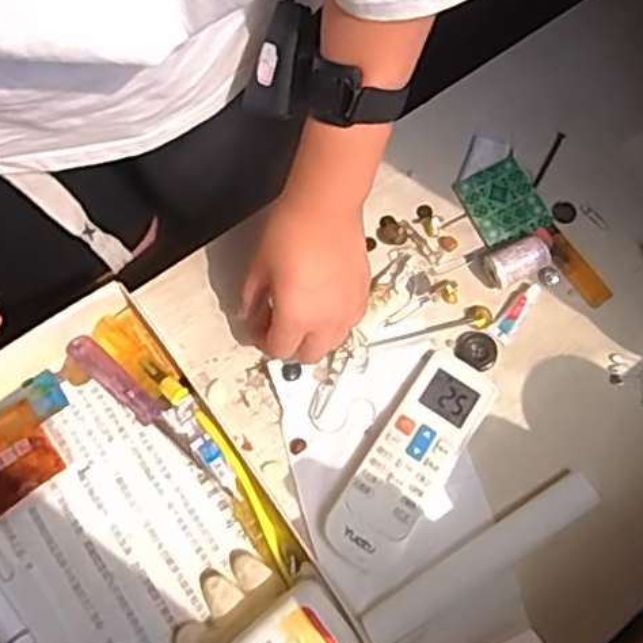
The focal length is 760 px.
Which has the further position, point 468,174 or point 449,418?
point 468,174

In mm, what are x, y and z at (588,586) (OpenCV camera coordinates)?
(181, 176, 521)

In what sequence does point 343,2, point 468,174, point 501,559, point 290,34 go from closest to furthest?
point 343,2
point 290,34
point 501,559
point 468,174

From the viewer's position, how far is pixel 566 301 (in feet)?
1.875

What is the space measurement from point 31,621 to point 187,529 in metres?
0.106

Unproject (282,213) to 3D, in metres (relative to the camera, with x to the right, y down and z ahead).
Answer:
(-0.022, -0.068, 0.477)

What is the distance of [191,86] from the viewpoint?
1.526 ft

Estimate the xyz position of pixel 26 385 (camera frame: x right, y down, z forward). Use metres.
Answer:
(-0.205, 0.041, 0.588)

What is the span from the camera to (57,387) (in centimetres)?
58.6

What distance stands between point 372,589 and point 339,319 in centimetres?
18.0

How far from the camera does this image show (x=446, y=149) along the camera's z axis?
2.087 ft

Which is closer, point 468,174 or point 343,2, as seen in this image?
point 343,2

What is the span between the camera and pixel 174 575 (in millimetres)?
550

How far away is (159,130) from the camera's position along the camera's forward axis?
48.8 cm

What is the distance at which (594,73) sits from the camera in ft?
2.026

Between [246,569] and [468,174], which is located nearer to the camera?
[246,569]

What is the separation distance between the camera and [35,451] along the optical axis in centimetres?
57.2

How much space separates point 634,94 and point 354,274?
0.317 m

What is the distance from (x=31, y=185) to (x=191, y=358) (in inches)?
6.41

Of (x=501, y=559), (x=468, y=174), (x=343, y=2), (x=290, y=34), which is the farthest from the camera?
(x=468, y=174)

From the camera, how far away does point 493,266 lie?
1.848ft

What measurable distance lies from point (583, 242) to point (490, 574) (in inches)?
9.97

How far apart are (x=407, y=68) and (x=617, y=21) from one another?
1.054ft
